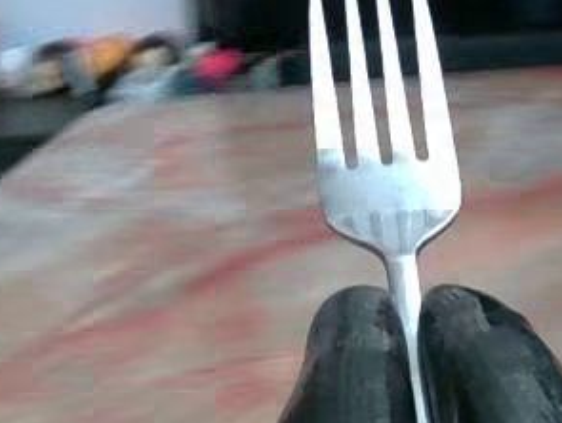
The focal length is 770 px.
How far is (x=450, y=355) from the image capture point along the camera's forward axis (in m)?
0.078

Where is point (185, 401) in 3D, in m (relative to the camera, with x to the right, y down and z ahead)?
(-0.039, 0.079, 0.322)

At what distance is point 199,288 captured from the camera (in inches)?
16.33

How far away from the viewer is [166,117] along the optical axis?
839 millimetres

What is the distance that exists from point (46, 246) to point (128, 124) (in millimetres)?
345

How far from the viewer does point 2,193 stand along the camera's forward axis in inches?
24.19

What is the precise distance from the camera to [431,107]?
134 millimetres

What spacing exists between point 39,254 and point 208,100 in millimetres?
424

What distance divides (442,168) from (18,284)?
0.373 metres

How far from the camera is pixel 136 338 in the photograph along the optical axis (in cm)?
37.6

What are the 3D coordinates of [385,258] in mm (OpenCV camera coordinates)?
(16, 7, 114)

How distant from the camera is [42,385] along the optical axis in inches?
13.68

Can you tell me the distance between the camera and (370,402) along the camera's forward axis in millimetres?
68

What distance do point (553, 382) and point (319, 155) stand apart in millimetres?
69

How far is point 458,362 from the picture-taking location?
7.6cm

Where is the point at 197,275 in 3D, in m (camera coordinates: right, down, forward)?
(-0.046, 0.036, 0.430)

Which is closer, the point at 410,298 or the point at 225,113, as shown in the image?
the point at 410,298

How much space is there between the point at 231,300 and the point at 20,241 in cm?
18.4

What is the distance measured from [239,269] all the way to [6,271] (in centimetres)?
14.4
